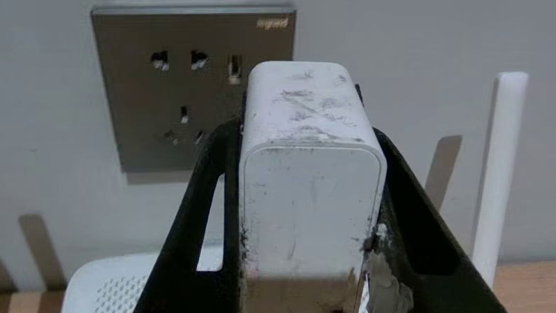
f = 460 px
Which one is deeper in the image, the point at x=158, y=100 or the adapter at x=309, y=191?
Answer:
point at x=158, y=100
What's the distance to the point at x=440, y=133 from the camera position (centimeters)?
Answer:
28
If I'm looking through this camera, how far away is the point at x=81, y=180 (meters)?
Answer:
0.25
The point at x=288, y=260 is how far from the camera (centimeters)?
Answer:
10
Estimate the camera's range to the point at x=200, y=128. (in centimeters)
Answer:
24
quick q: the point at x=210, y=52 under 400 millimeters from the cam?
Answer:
Yes.
